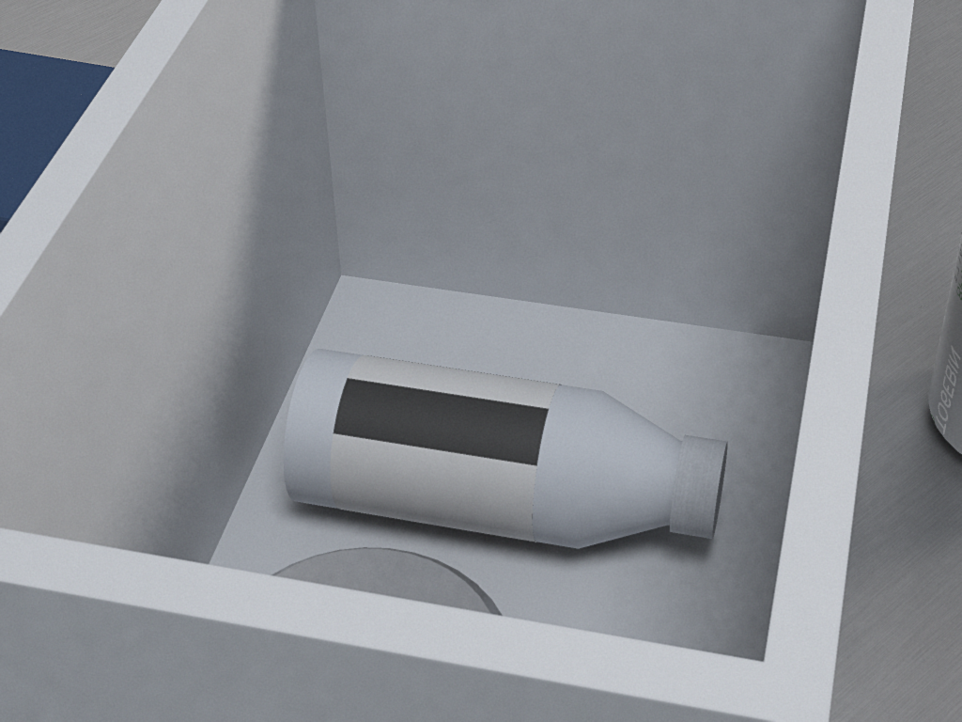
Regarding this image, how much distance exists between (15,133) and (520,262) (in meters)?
0.207

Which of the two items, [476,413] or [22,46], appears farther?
[22,46]

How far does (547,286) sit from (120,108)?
225mm

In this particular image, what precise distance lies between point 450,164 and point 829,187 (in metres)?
0.128

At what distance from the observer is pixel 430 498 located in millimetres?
542

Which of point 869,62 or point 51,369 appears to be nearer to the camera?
point 51,369

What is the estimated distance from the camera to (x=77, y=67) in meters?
0.721

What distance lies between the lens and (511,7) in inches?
22.31

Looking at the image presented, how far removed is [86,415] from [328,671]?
14.3 centimetres

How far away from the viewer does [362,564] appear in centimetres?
51.3

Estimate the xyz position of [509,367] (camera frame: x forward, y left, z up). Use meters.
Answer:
(0.624, -0.010, -0.002)

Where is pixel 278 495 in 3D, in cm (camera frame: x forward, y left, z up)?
(58.1, 6.6, -4.4)

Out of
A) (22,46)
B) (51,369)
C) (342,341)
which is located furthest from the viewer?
(22,46)

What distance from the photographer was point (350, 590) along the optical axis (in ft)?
1.099

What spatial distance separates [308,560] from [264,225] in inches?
4.49

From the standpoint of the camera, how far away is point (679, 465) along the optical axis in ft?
1.752

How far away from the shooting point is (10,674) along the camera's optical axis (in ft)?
1.180

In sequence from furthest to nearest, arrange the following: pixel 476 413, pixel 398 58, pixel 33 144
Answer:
pixel 33 144
pixel 398 58
pixel 476 413

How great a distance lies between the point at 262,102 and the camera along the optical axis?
546 millimetres

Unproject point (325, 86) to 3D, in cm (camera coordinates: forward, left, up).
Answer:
(60.5, 5.3, 9.3)

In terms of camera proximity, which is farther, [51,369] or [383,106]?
[383,106]

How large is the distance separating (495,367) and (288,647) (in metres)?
0.300

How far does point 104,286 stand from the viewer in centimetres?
44.8
